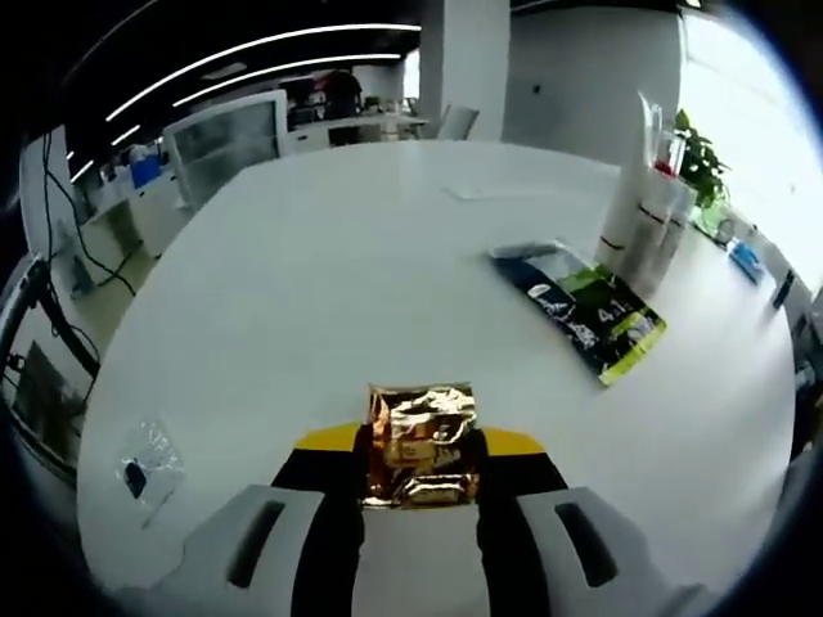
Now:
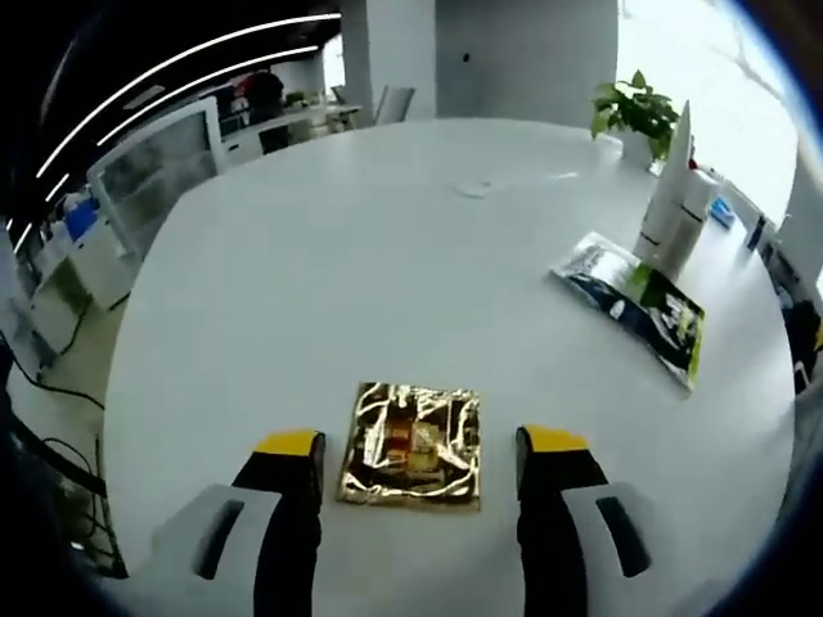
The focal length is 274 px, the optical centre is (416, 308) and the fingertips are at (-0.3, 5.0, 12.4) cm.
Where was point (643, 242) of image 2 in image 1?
[604, 246]
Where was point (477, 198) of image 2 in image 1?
[464, 201]
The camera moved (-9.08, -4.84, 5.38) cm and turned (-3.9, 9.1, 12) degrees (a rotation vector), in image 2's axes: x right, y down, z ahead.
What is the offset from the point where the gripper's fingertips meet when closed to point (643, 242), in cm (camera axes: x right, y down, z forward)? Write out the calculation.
In image 1: (604, 246)
Lens distortion: too large to triangulate
Estimated depth ≈ 18.9 cm
Right of the camera ≈ 21.8 cm
Down from the camera ≈ -6.4 cm
From the fingertips = (right, down, depth) - fingertips = (21.8, -6.4, 18.9) - (-0.3, 5.0, 12.4) = (22.1, -11.4, 6.5) cm
Between the fingers? no
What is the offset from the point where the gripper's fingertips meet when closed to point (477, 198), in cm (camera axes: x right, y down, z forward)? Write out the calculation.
In image 1: (464, 201)
Lens distortion: small
Corrected for the turn = (464, 201) rotated by (3.9, -9.1, -12) degrees = (395, 177)
Shift in x = 395 - 477 = -82 px
Pixels from centre = 395 - 416 = -21 px
Depth = (focal length × move right - pixels from centre × move ahead) / shift = (274 × (-9.08) - (-21) × 5.38) / (-82) = (-2487.92 - (-112.98)) / (-82) = -2374.94 / (-82) = 29.0 cm
Right of the camera ≈ 7.0 cm
Down from the camera ≈ -12.6 cm
From the fingertips = (right, down, depth) - fingertips = (7.0, -12.6, 29.0) - (-0.3, 5.0, 12.4) = (7.3, -17.6, 16.6) cm
Between the fingers? no
